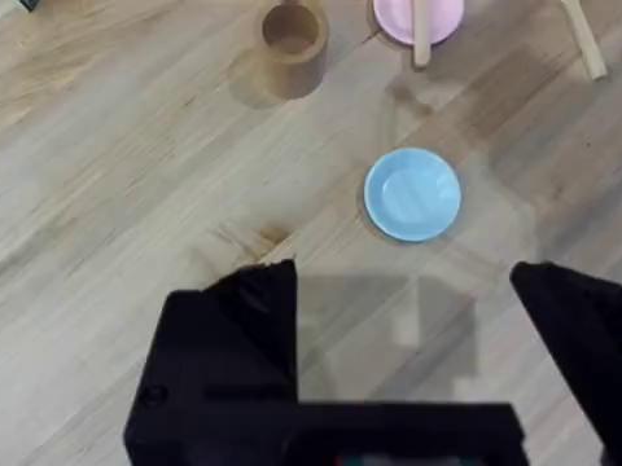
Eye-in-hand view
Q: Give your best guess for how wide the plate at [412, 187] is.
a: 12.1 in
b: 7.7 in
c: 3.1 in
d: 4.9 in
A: c
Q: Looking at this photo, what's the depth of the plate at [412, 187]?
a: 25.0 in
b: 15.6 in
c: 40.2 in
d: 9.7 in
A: b
